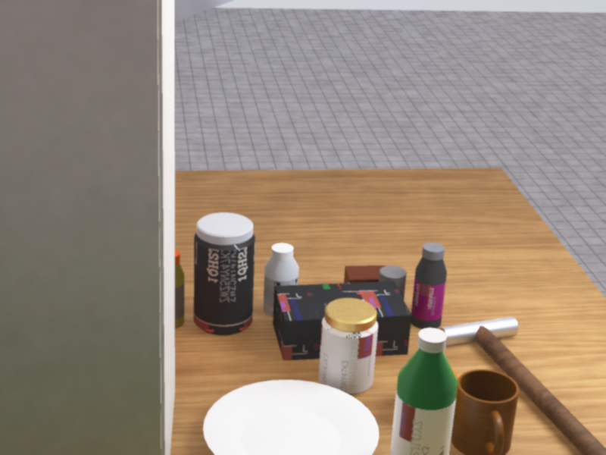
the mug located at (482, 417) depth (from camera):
1.26 meters
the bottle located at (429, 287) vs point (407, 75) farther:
Point (407, 75)
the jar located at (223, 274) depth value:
1.47 meters
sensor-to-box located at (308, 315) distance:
1.45 meters
